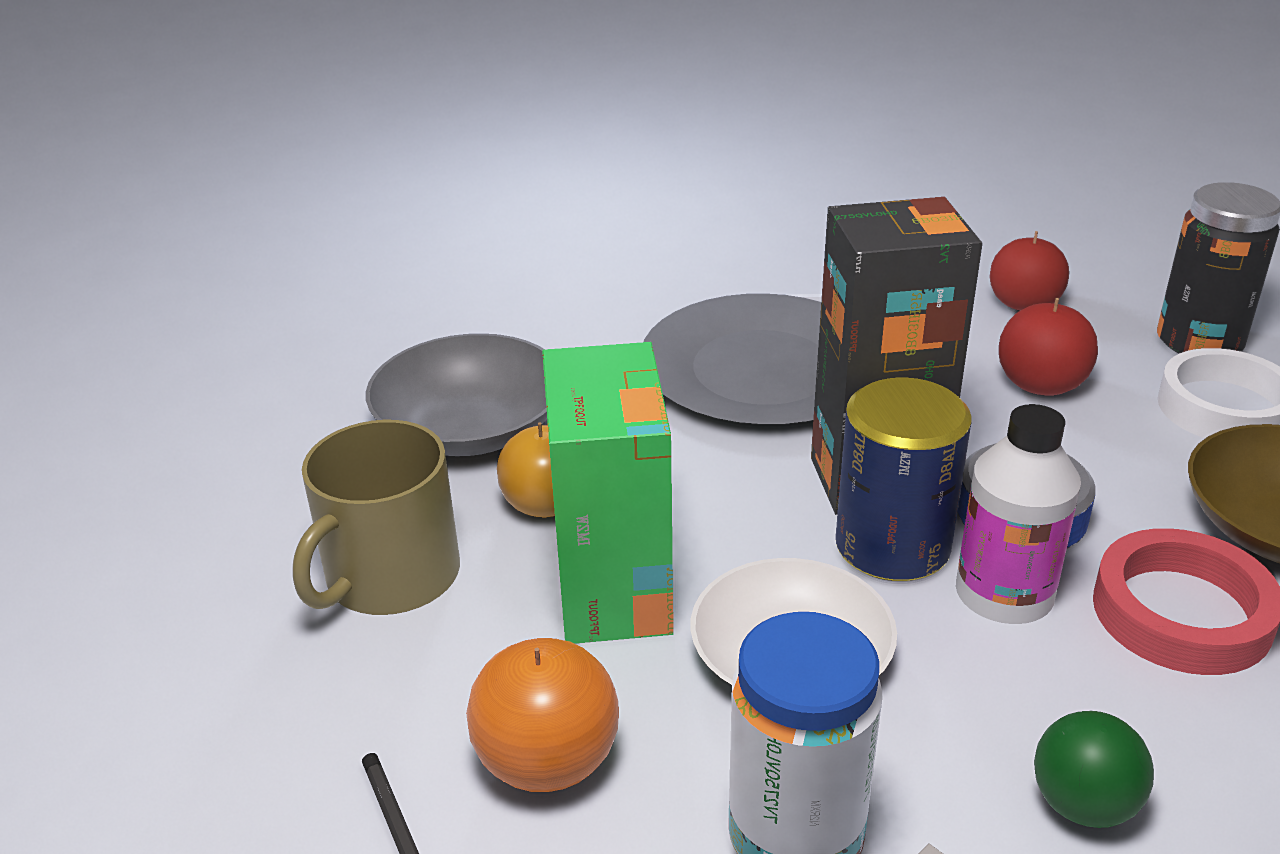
Question: More than 400 mm between the camera and the box near 889,309? Format: JSON
Answer: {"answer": true}

Question: More than 2000 mm between the camera and pixel 810,509? Format: JSON
Answer: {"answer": false}

Question: More than 1000 mm between the camera and the ball near 1094,769? Format: JSON
Answer: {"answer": false}

Question: More than 1600 mm between the camera and the bottle near 1019,520? Format: JSON
Answer: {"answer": false}

Question: More than 1200 mm between the camera and pixel 509,419? Format: JSON
Answer: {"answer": false}

Question: More than 2000 mm between the camera and pixel 1080,370? Format: JSON
Answer: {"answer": false}

